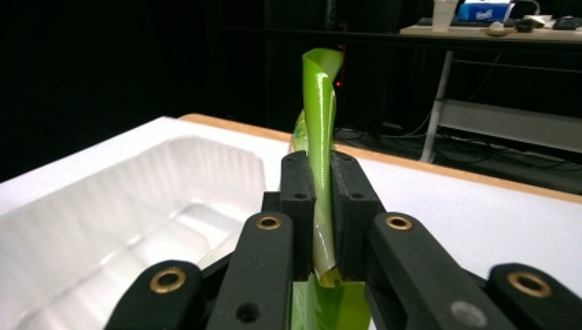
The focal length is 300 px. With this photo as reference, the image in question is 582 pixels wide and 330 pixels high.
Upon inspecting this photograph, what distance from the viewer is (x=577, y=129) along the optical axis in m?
1.305

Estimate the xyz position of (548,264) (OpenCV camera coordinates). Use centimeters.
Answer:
(24.6, 9.5, 28.3)

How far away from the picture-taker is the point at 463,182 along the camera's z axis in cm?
40.4

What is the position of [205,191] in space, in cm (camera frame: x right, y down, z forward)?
(-10.9, 3.5, 38.1)

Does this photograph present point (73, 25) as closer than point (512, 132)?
Yes

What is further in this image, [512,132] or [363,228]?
[512,132]

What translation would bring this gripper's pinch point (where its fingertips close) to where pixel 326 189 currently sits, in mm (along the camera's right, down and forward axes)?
(2, 1, -20)

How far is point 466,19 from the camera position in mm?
1078

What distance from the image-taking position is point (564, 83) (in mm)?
1288

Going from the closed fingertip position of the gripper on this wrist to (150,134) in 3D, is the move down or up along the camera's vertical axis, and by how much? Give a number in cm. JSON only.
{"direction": "up", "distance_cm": 6.7}

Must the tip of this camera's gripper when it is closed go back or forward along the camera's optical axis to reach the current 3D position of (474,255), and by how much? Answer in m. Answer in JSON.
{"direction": "forward", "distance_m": 0.184}

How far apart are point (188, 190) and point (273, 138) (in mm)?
215

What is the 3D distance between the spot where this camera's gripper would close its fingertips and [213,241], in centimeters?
24.7

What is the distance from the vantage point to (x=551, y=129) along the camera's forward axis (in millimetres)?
1349

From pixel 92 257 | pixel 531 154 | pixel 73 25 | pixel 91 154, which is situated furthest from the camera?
pixel 531 154

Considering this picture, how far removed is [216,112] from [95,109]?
0.543 m

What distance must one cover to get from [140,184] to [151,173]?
17mm

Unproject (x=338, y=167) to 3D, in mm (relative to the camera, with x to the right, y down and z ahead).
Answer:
(15, 1, 94)

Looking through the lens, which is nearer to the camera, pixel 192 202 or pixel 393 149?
pixel 192 202

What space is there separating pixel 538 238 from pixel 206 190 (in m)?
0.376

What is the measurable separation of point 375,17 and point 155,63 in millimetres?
994

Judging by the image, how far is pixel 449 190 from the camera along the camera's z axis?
0.389m

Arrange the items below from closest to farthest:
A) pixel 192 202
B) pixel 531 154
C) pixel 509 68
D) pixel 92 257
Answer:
pixel 92 257
pixel 192 202
pixel 509 68
pixel 531 154

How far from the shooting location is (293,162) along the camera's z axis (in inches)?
3.96

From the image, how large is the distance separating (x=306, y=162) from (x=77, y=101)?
89.1 centimetres

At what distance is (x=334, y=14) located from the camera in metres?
1.480

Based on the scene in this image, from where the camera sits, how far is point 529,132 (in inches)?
54.91
